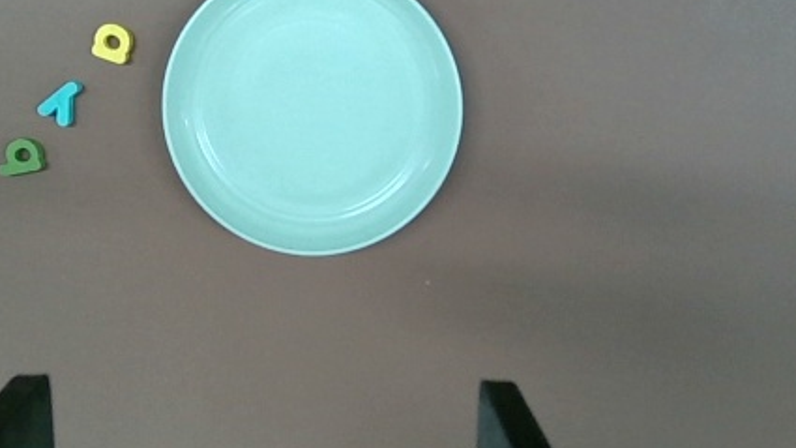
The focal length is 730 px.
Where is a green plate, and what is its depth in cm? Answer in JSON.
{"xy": [309, 104], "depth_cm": 49.8}
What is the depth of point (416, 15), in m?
0.466
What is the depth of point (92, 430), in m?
0.563
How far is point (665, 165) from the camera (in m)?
0.498
